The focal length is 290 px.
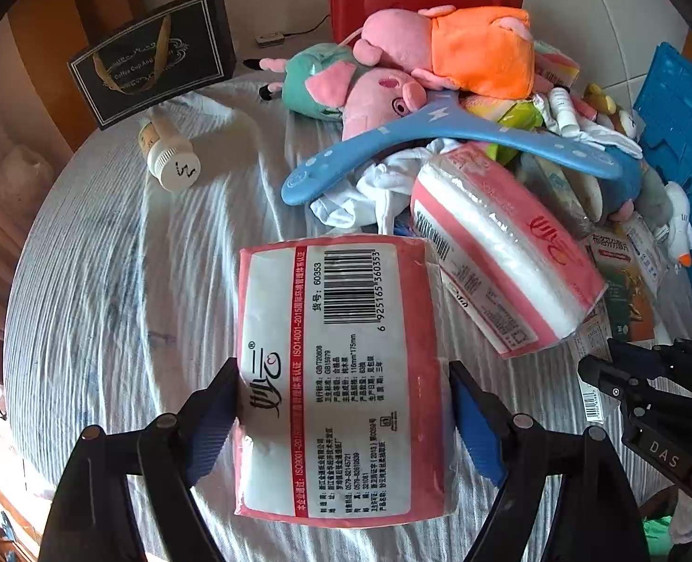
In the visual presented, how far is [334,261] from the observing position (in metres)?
0.111

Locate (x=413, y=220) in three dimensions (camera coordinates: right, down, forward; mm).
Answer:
(42, -38, 174)

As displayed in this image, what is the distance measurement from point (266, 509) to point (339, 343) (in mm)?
70

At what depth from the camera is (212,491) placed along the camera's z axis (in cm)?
13.2

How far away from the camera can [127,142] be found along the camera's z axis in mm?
298

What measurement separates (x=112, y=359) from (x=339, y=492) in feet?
0.668

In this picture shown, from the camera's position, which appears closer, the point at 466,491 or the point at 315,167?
the point at 466,491

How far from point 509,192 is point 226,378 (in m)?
0.152

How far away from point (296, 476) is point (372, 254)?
0.289ft

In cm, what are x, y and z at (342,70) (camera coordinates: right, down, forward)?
(-0.2, -19.9, 22.1)

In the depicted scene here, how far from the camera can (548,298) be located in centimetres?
10.4

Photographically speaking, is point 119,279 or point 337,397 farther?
point 119,279

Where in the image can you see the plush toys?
[418, 71]

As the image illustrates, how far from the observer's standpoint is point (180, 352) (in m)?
0.173

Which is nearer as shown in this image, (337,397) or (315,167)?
(337,397)

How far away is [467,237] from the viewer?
0.436ft

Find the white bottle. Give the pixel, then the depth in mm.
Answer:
(171, 160), 206 mm

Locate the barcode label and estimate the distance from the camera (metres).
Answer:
[351, 287], 0.107 metres

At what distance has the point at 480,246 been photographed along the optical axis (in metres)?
0.128

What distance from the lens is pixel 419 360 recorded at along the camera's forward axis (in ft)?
0.318

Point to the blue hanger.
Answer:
[439, 125]
